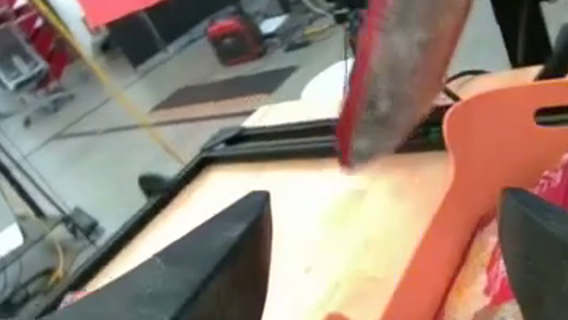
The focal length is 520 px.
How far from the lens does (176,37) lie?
18.183 feet

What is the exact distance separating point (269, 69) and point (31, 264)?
2123 millimetres

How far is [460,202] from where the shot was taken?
41.2 cm

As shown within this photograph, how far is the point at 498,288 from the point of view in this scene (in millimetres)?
323

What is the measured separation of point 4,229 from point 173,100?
69.05 inches

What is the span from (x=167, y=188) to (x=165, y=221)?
0.066 metres

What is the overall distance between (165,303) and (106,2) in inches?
223.62

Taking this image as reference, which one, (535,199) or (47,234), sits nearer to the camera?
(535,199)

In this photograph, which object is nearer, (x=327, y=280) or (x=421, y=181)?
(x=327, y=280)

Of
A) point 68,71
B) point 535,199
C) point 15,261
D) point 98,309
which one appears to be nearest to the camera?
point 98,309

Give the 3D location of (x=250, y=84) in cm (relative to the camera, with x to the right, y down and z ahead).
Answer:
(-24.9, -59.5, 406.1)

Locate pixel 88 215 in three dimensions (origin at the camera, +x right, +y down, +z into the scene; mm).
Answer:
(-1101, 308, 3142)

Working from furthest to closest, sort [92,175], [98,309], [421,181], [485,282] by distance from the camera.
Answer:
[92,175], [421,181], [485,282], [98,309]

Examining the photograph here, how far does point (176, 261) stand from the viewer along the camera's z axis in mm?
75

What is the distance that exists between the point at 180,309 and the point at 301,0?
515.8 cm

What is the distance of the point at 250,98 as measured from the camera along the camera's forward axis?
12.344ft

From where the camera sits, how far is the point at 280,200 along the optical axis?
0.669 metres

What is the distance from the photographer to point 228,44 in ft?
15.349

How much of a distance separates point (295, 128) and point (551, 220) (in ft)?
2.318

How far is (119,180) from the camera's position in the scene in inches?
138.69

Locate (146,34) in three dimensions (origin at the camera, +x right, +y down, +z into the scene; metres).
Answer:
(-1.439, -1.340, 5.619)

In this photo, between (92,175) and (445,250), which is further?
(92,175)

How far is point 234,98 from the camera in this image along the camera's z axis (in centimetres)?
392.6
